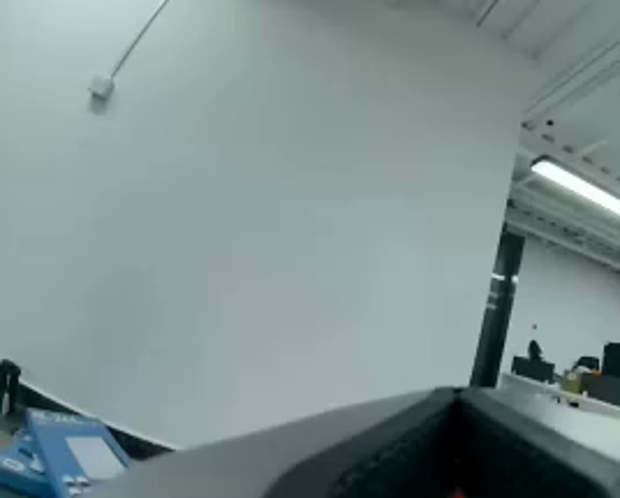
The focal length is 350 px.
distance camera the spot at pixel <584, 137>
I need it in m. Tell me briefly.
It's roughly 2.07 m from the lens.
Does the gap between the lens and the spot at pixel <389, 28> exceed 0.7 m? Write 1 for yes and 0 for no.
1
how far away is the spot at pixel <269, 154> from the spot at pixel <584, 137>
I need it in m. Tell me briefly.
I get 2.39 m.
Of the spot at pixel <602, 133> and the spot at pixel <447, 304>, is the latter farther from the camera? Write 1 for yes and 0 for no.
0
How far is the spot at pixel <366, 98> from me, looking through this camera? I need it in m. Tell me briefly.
I'd estimate 1.52 m.
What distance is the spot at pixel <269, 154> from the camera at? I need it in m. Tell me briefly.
1.47 m or so.
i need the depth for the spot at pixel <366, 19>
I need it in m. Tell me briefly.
About 1.57 m from the camera.
